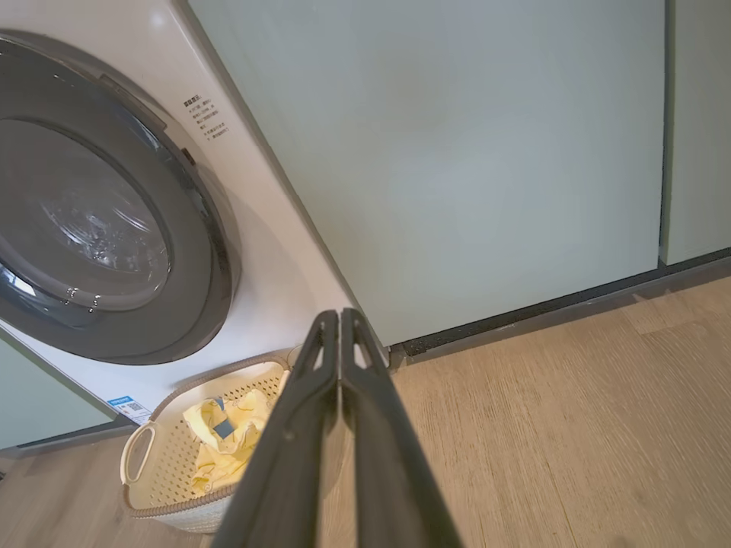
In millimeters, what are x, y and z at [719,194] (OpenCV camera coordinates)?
(435, -98, 467)

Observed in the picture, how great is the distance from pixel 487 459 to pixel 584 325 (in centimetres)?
26.9

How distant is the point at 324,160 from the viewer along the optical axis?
42.0 centimetres

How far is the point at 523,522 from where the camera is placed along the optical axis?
17.18 inches

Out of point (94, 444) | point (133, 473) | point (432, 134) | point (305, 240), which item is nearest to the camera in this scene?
point (432, 134)

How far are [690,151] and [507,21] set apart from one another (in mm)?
269

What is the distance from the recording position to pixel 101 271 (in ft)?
1.780

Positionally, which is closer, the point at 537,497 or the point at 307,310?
the point at 537,497

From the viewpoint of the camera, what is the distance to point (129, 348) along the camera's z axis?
568 millimetres

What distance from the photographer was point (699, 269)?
22.64 inches

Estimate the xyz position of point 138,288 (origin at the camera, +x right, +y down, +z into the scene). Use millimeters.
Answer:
(-348, 23, 547)

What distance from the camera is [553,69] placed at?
0.375 m

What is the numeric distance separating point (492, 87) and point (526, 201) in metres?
0.146

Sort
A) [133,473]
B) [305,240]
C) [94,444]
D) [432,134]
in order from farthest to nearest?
[94,444] > [133,473] > [305,240] > [432,134]

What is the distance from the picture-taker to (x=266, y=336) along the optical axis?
0.597 meters

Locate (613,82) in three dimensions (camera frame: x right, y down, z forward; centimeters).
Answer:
(25.1, -19.4, 38.5)

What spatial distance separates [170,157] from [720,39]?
1.832 ft

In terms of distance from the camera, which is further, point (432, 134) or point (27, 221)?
point (27, 221)

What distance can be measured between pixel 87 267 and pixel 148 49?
366mm

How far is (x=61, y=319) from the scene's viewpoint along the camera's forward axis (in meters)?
0.545

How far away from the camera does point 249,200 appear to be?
445 mm

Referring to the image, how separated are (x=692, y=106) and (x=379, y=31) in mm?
343
